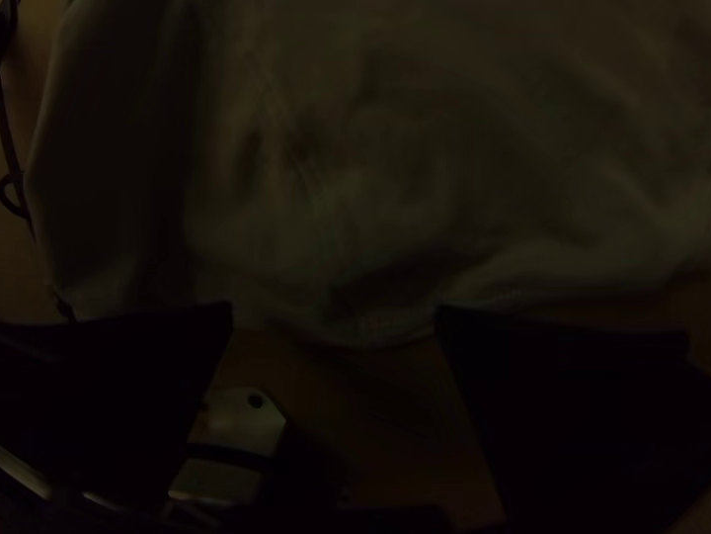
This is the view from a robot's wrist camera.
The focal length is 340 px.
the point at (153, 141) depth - 10.4 cm
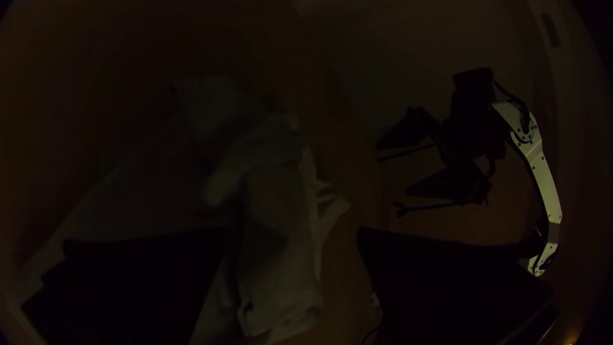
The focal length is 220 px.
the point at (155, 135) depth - 14.7 cm
